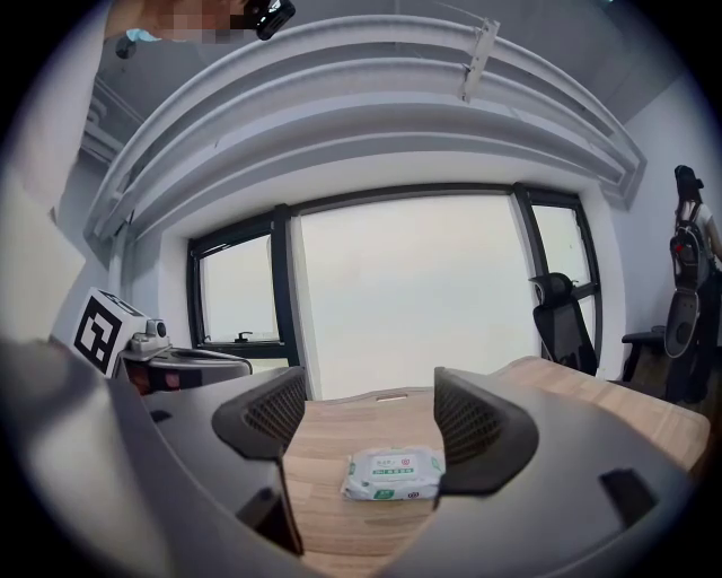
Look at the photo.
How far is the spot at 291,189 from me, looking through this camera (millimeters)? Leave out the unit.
815
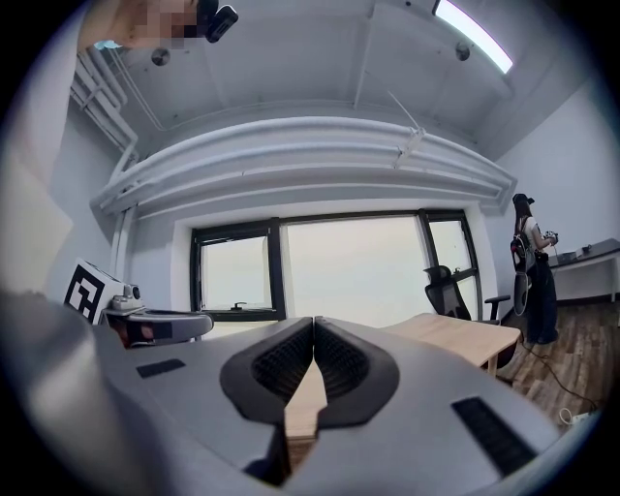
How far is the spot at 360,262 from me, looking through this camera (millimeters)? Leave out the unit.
1409
